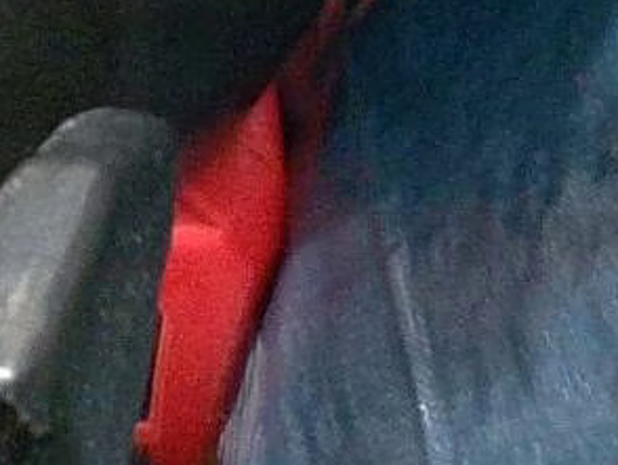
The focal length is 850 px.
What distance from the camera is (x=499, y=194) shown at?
26.5 cm

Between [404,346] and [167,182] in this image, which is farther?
[404,346]

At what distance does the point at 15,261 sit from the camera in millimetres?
64

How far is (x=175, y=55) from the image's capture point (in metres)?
0.277

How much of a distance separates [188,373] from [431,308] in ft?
0.922

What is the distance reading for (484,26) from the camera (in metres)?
0.269

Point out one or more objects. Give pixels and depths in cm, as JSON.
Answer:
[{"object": "blue cloth", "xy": [579, 308], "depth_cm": 23.4}, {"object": "stool", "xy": [219, 243], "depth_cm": 44.5}]

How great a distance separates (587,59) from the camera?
0.739ft

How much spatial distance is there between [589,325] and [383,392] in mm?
126

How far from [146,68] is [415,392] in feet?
0.501

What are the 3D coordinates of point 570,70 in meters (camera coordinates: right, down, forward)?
(0.072, -0.045, 0.232)

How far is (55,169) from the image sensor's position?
0.074m

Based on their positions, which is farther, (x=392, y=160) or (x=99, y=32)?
(x=392, y=160)

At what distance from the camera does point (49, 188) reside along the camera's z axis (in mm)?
71

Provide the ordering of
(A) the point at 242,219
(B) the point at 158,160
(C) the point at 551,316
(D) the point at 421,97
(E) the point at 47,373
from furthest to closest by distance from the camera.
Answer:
(A) the point at 242,219, (D) the point at 421,97, (C) the point at 551,316, (B) the point at 158,160, (E) the point at 47,373

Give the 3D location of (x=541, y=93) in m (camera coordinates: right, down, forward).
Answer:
(0.067, -0.041, 0.244)

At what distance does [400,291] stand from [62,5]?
0.539ft

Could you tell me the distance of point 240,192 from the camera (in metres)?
0.442
